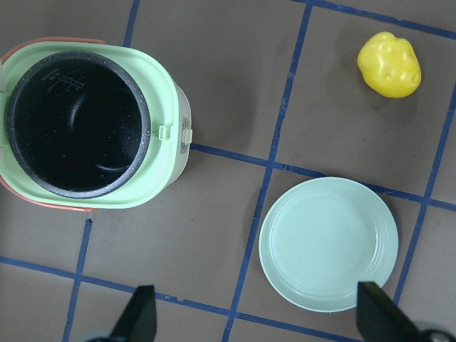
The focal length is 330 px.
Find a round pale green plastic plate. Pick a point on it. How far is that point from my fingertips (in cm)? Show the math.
Where the fingertips would meet: pixel (254, 292), depth ≈ 16.0 cm
Round pale green plastic plate: pixel (328, 235), depth ≈ 49.2 cm
Forward = object depth - fingertip depth = 49.2 - 16.0 = 33.2 cm
Right of the fingertips ≈ 13.3 cm
Down from the fingertips ≈ 4.0 cm
Distance = √(forward² + right² + down²) = √(33.2² + 13.3² + 4.0²) = 36.0 cm
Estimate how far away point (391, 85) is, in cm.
43.9
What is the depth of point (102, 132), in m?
0.434
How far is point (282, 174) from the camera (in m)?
0.493
